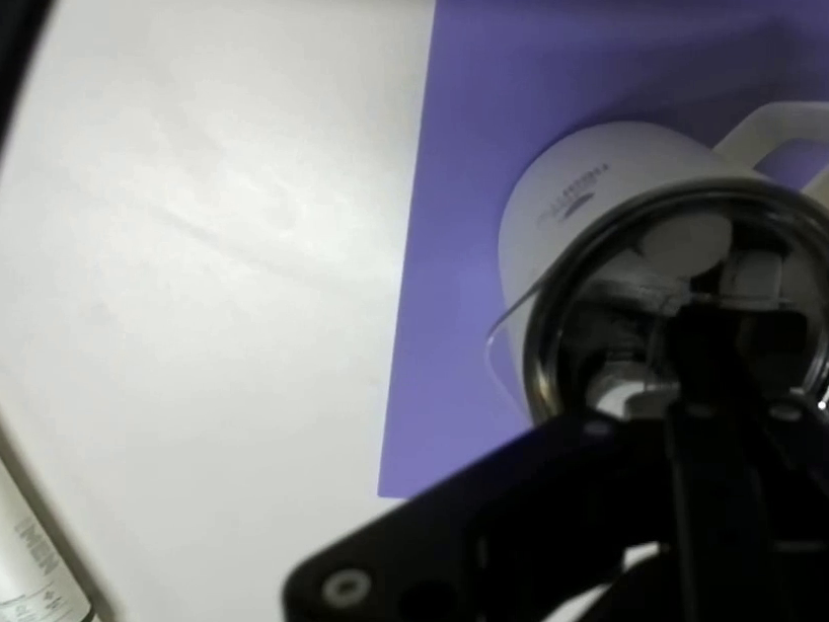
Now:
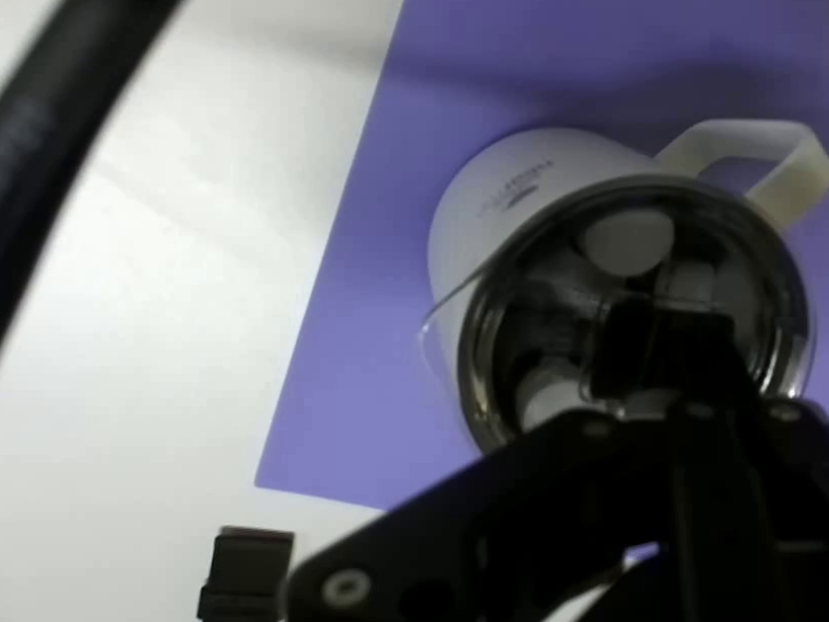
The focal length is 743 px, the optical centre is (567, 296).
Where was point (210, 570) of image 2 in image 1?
hidden
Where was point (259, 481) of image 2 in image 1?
[382, 491]
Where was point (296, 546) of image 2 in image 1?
hidden
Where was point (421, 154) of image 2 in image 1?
[477, 167]
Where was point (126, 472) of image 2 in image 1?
[265, 497]
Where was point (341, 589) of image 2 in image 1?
on the gripper
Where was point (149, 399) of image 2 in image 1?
[273, 431]
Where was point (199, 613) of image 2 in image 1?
hidden
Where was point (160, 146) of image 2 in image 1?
[240, 202]
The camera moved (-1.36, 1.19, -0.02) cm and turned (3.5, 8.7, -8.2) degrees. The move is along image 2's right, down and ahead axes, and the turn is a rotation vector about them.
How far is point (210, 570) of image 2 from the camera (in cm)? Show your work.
Match in image 1: hidden, so can't triangulate
Estimated depth ≈ 27.0 cm
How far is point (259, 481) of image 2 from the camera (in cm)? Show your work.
Match in image 1: (382, 491)
Lens distortion: small
Corrected for the turn = (382, 491) rotated by (-3.5, -8.7, 8.2) degrees = (220, 513)
Shift in x = 220 - 259 = -39 px
Pixels from centre = 220 - 567 = -347 px
Depth = (focal length * move right - pixels from centre * move ahead) / shift = (743 * (-1.36) - (-347) * (-0.02)) / (-39) = (-1010.48 - 6.94) / (-39) = -1017.42 / (-39) = 26.1 cm
